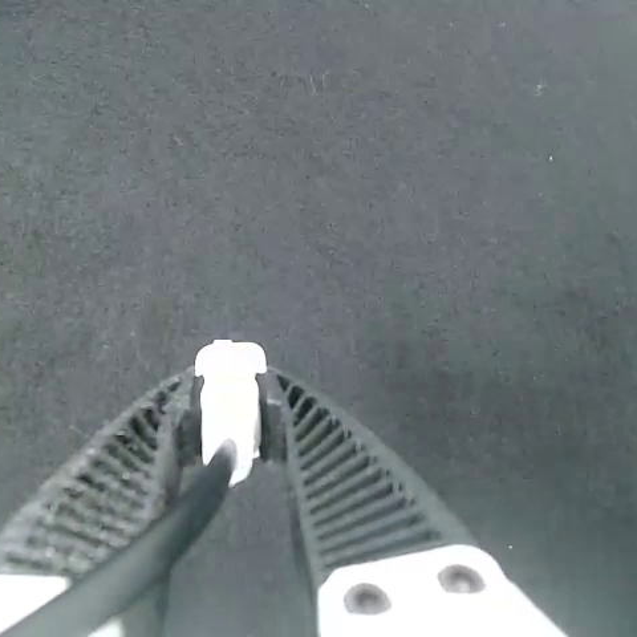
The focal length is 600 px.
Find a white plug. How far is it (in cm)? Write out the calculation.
Location: (230, 365)
Edges: (202, 412), (259, 412)
Apparent span = 259 − 202 = 57 px
Actual span ≈ 1.2 cm
Distance = focal length × actual span ÷ apparent span = 600 × 1.2 ÷ 57 = 12.6 cm
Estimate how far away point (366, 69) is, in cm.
26.0
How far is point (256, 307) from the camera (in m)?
0.22
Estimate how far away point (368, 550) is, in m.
0.08
